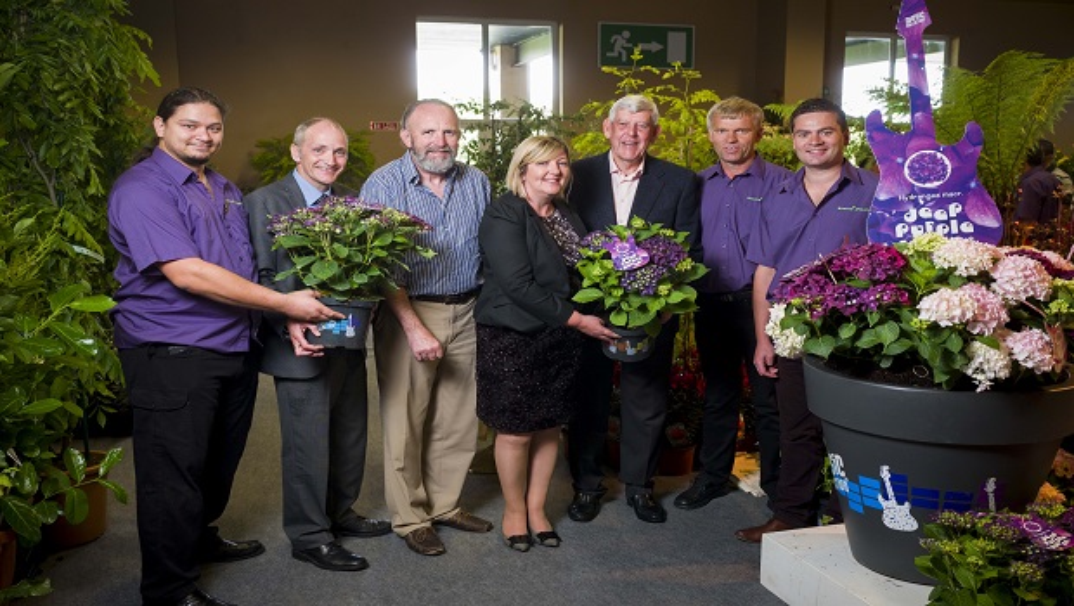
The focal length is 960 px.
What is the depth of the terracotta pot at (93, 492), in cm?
347.9
